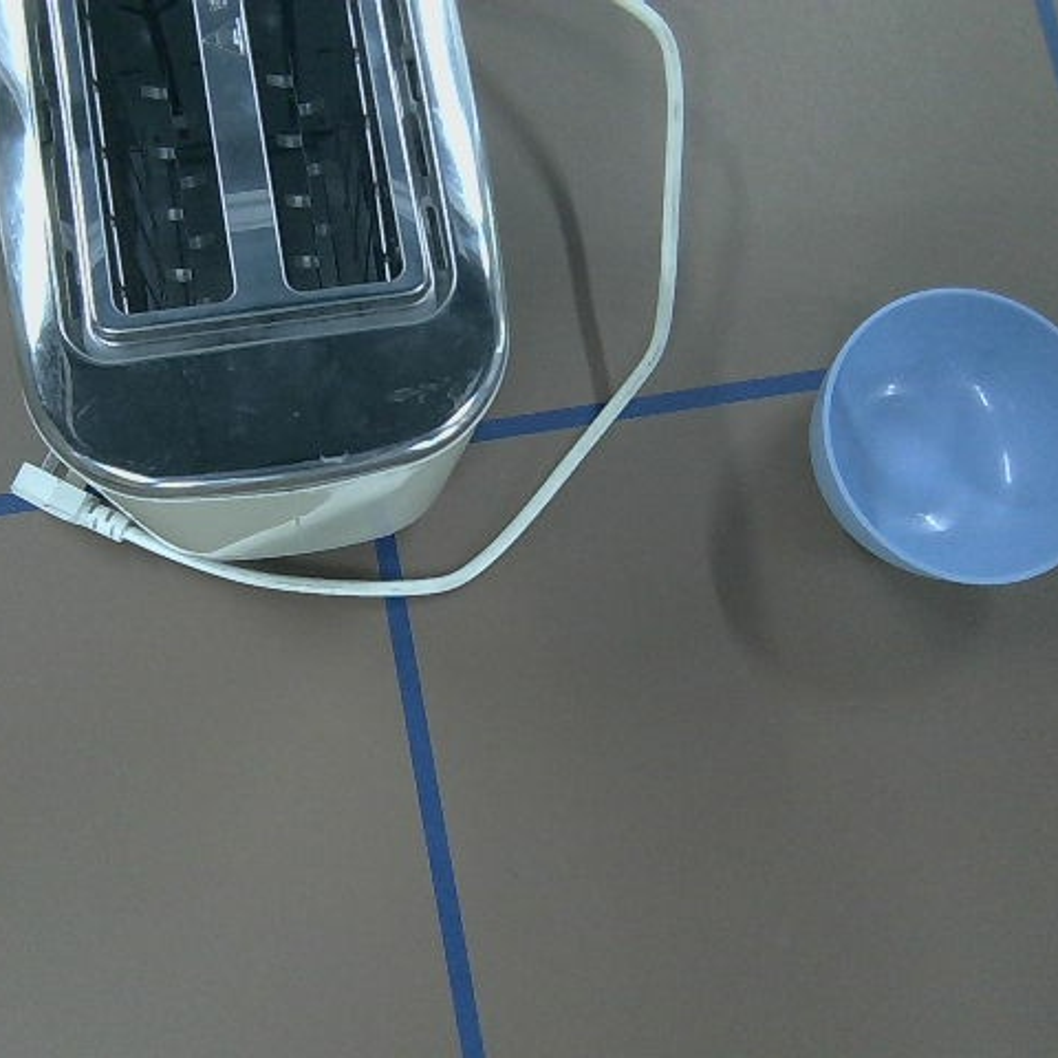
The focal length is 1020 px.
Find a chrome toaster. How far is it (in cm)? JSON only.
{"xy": [243, 241], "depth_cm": 31.0}
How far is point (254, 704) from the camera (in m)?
0.471
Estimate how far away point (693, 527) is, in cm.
49.5
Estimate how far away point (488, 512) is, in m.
0.490
